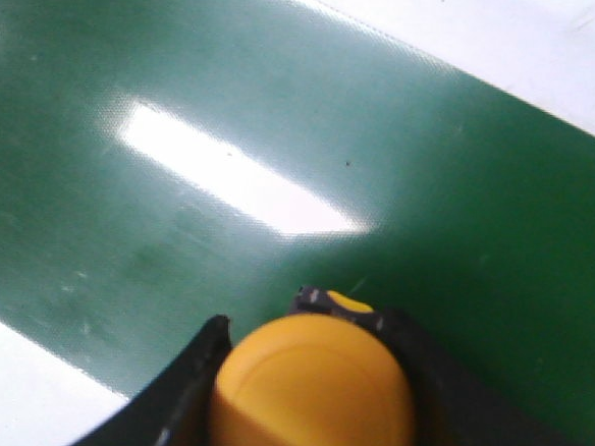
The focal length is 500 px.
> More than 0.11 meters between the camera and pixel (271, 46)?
yep
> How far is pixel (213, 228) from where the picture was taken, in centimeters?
17.2 centimeters.
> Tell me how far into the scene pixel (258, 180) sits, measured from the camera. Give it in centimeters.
Somewhere near 17.2 centimeters.
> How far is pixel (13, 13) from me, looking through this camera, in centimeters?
Maybe 18.9 centimeters.
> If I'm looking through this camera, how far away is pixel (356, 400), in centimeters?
It's roughly 8.4 centimeters from the lens.
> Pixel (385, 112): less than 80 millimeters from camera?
nope
